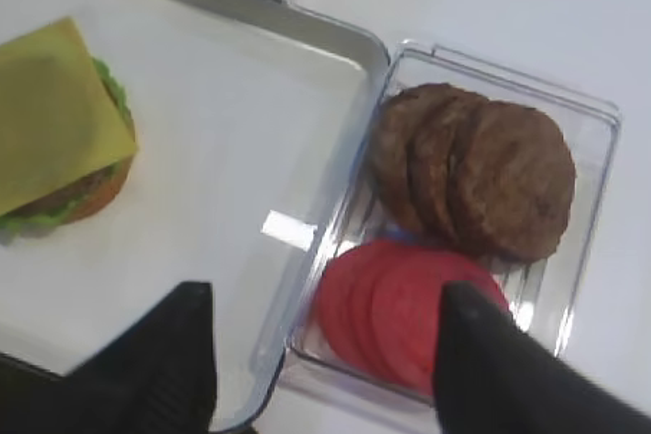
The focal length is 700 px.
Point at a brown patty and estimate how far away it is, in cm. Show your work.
Position in the image: (513, 178)
Edge pixels: (500, 254), (524, 106)
Apparent span = sqrt((524 - 500)^2 + (254 - 106)^2) = 150 px
Actual span: about 8.5 cm
Distance from the camera = focal length * actual span / apparent span = 700 * 8.5 / 150 = 39.7 cm
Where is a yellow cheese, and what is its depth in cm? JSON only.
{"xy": [30, 114], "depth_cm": 38.1}
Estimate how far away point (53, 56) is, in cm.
39.0
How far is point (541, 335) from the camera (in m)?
0.402
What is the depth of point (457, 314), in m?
0.105
